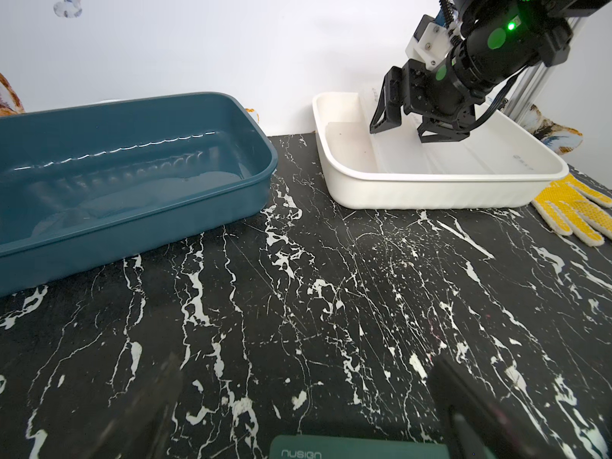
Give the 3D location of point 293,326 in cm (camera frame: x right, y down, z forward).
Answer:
(-1.2, 9.0, 25.8)

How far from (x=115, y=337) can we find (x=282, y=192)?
9.84 inches

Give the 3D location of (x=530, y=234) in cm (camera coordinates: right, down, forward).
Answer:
(32.5, 0.7, 36.7)

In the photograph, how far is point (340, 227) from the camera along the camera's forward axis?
0.348 metres

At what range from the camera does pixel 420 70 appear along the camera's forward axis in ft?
0.991

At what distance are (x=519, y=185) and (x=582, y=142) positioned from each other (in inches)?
15.47

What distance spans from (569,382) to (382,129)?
1.015 ft

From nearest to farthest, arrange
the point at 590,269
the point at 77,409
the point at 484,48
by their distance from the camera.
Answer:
1. the point at 77,409
2. the point at 484,48
3. the point at 590,269

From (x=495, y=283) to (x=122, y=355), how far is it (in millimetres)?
400

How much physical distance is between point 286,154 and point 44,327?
36.4cm

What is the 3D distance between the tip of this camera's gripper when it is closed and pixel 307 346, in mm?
159

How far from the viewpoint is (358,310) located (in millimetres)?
273

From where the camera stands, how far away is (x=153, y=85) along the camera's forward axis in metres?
0.415

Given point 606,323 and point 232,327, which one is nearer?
point 232,327

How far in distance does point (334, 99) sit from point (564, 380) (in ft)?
1.506

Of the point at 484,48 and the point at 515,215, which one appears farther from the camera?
the point at 515,215

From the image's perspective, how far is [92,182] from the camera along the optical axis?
36.5 cm

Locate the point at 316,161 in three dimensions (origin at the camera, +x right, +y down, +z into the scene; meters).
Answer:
(0.019, -0.112, 0.446)

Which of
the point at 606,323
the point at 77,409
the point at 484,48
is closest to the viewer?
the point at 77,409

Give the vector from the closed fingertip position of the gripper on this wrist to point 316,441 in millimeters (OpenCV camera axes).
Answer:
(6, 90, 85)

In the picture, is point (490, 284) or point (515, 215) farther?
point (515, 215)

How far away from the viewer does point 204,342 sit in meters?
0.241

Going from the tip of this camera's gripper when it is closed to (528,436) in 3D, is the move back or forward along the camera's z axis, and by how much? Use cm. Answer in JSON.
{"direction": "back", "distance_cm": 3.4}

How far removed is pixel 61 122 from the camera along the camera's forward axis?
34.8 cm

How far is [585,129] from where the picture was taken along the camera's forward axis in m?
0.541

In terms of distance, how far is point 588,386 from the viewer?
24.1cm

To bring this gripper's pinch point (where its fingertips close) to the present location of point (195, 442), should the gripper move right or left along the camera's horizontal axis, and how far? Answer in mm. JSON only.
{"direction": "left", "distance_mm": 84}
